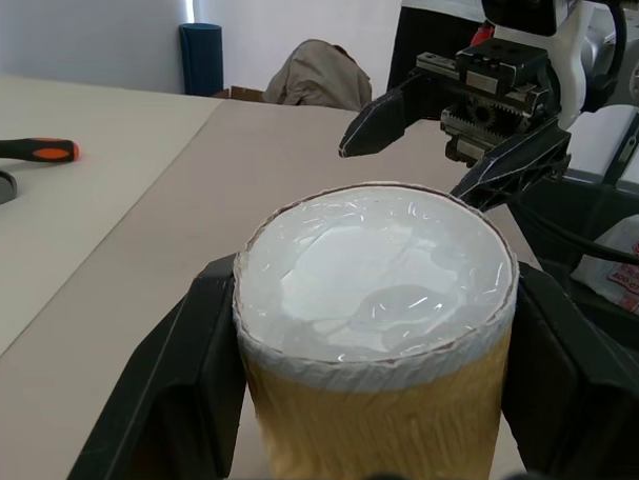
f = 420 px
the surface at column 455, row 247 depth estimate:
7.9 centimetres.
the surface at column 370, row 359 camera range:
6.1 centimetres.
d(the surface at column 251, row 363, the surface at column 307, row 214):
3.5 centimetres.
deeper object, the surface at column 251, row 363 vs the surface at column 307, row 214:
The surface at column 307, row 214.
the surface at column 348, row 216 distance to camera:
9.0 centimetres.
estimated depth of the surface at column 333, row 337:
6.6 centimetres.
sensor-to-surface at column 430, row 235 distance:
8.3 centimetres.
